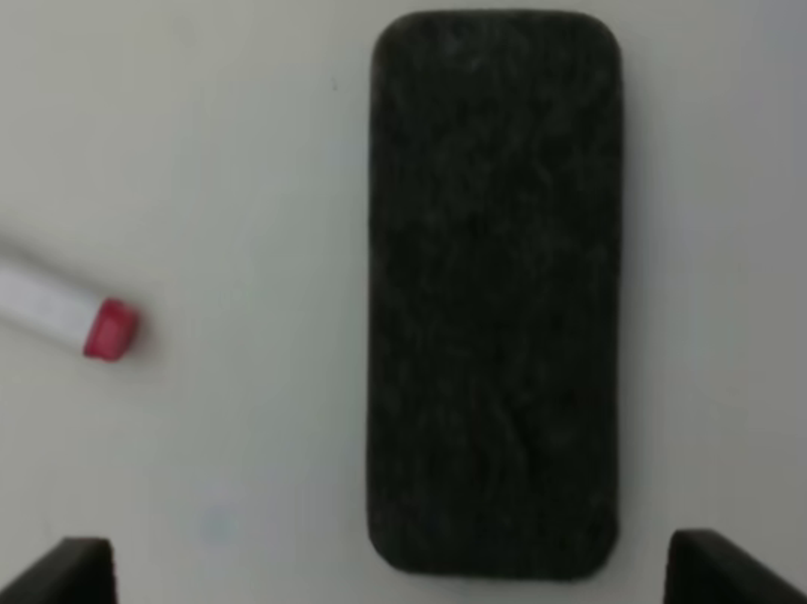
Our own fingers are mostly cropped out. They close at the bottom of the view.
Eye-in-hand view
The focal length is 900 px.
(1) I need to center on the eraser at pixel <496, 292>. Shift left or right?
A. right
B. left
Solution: A.
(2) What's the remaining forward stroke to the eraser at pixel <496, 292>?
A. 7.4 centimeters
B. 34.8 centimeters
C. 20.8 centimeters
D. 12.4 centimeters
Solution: A.
